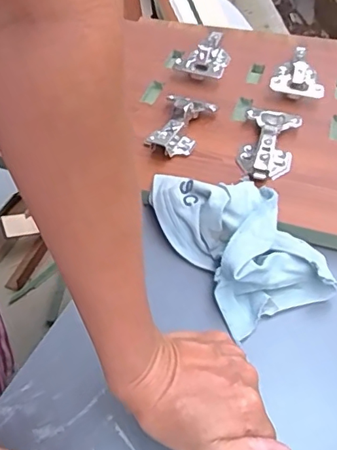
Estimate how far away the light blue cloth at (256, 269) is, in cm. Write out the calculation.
Edges: (153, 177), (255, 329)
True span: about 15.8 cm
Span in pixels = sqrt((255 - 153)^2 + (329 - 177)^2) = 183 px
Focal length: about 510 px
Distance = focal length * true span / span in pixels = 510 * 15.8 / 183 = 44.0 cm
